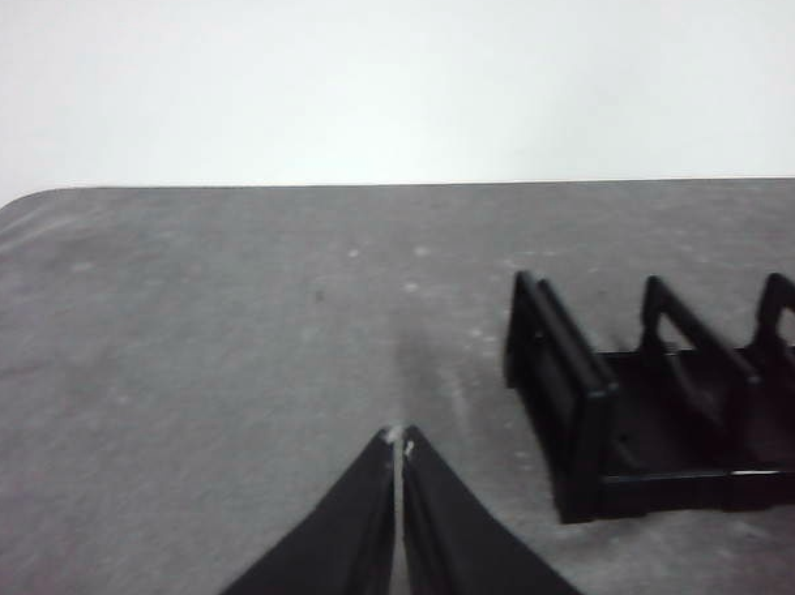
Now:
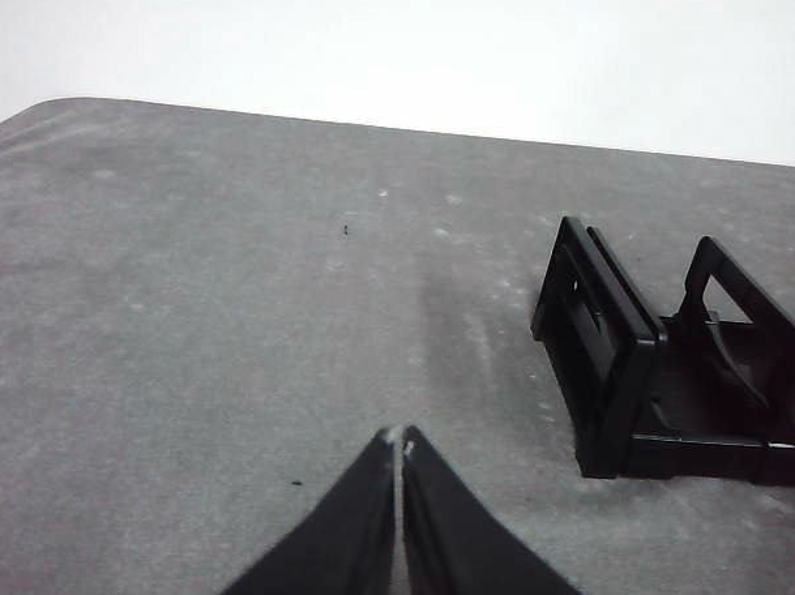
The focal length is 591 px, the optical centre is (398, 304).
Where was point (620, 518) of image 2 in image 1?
[599, 561]
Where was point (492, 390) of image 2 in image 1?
[470, 444]
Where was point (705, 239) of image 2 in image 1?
[652, 278]
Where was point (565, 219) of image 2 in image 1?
[520, 274]
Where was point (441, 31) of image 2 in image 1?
[394, 92]
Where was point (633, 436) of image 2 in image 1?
[603, 479]
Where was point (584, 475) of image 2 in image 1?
[562, 522]
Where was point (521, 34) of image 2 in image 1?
[470, 87]
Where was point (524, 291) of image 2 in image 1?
[494, 338]
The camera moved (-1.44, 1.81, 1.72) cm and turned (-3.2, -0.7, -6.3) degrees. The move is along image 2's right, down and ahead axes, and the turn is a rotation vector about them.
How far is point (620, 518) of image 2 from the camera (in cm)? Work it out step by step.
Same point in image 1: (599, 561)
Lens distortion: small
Without the rotation = (599, 561) rotated by (3.2, 0.7, 6.3) degrees = (575, 544)
Disparity in x = 575 - 620 = -45 px
Pixels from centre = 575 - 398 = 177 px
Depth = (focal length · move right - pixels from centre · move ahead) / disparity = (591 · (-1.44) - 177 · 1.72) / (-45) = (-851.04 - 304.44) / (-45) = -1155.48 / (-45) = 25.7 cm
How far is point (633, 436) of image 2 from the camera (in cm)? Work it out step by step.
Same point in image 1: (603, 479)
Lens distortion: small
Without the rotation = (603, 479) rotated by (3.2, 0.7, 6.3) degrees = (589, 466)
Disparity in x = 589 - 633 = -44 px
Pixels from centre = 589 - 398 = 191 px
Depth = (focal length · move right - pixels from centre · move ahead) / disparity = (591 · (-1.44) - 191 · 1.72) / (-44) = (-851.04 - 328.52) / (-44) = -1179.56 / (-44) = 26.8 cm
